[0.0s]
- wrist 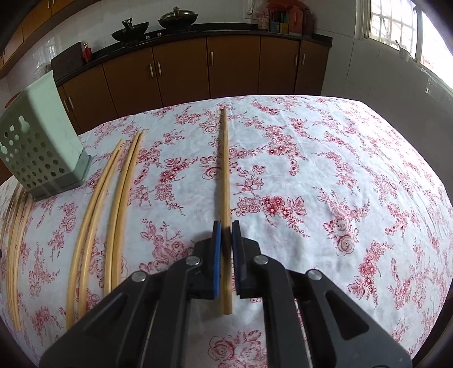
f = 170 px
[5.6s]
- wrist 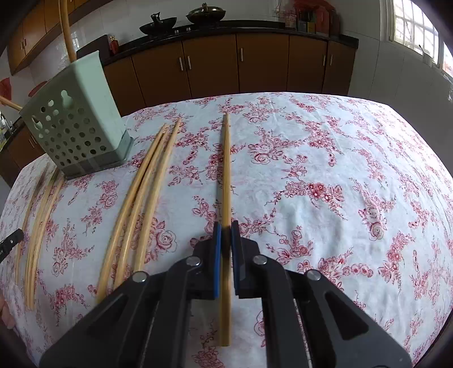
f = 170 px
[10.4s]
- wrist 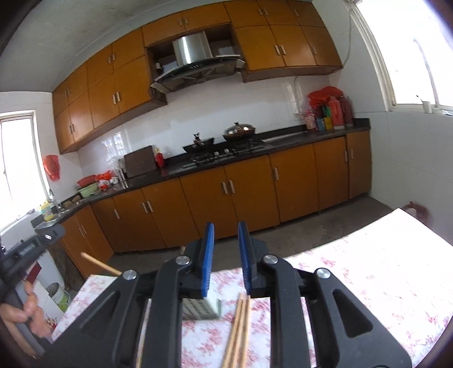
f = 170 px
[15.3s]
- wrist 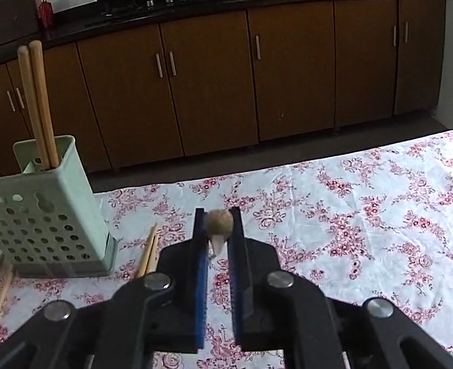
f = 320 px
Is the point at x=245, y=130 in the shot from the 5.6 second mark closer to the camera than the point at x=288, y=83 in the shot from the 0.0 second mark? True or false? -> true
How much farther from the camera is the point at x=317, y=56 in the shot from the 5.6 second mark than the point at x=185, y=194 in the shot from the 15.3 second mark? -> 57.3 cm
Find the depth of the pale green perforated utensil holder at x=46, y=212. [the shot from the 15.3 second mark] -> around 26.2 cm
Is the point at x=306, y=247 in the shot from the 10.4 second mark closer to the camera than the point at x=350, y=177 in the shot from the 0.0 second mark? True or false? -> false
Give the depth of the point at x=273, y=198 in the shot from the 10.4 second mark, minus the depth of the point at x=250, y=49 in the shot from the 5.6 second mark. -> 49.5 cm
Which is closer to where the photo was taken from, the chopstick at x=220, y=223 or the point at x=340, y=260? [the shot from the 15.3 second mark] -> the chopstick at x=220, y=223
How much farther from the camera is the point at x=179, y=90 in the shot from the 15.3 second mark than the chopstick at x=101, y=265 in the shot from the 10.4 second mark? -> 117.0 cm
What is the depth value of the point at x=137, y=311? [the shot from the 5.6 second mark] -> around 4.8 cm
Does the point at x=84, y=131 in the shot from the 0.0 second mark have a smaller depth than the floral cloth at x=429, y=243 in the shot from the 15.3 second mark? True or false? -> false
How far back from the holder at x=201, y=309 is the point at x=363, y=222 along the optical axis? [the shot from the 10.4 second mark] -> around 89.8 cm
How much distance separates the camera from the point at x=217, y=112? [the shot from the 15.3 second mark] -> around 147.5 cm
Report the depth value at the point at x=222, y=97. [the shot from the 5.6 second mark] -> around 28.5 cm
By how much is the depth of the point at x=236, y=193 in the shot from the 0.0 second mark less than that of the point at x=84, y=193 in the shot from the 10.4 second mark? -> 153.1 cm
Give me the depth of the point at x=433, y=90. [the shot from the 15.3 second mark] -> around 157.6 cm
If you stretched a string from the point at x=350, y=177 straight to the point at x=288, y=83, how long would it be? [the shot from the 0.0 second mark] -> around 150.4 cm
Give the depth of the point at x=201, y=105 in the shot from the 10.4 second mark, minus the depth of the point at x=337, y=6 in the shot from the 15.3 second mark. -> 50.8 cm
